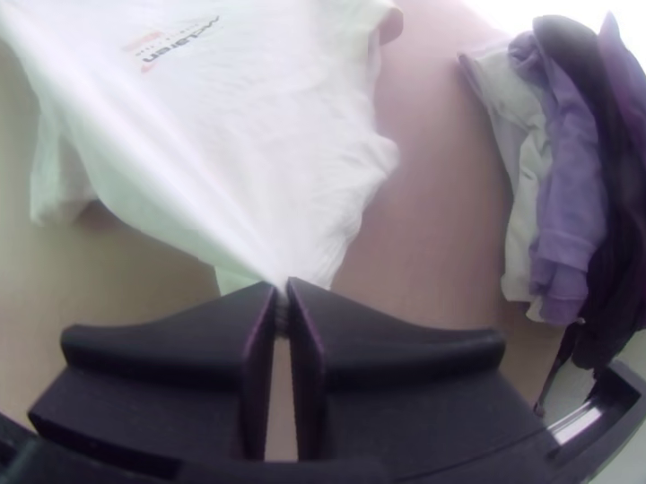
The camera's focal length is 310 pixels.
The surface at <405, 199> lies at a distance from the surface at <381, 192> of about 2.1 centimetres.
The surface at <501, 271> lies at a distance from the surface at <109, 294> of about 31.8 centimetres.
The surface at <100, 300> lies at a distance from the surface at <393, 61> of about 32.1 centimetres.
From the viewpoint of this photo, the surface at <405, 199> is 23.3 centimetres away.
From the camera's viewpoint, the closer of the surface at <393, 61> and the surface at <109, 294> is the surface at <109, 294>.
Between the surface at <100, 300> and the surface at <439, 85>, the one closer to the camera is the surface at <100, 300>.
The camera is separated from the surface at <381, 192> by 22.9 centimetres.
